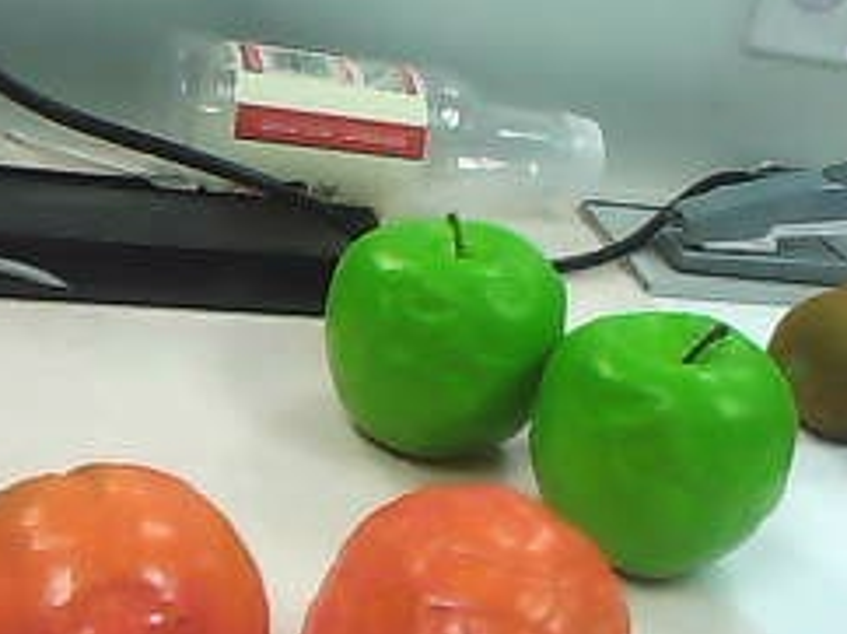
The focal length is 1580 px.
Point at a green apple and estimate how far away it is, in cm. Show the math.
Pixel: (663, 415)
Opposite edges: (565, 345), (760, 521)
Size in the image = sqrt((760 - 565)^2 + (521 - 345)^2) = 263 px
Real size ≈ 7.7 cm
Distance from the camera = focal length * real size / size in the image = 1580 * 7.7 / 263 = 46.3 cm
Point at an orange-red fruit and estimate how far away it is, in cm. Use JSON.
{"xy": [467, 618], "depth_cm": 34.2}
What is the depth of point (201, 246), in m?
0.59
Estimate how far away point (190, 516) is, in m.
0.34
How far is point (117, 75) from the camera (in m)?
0.69
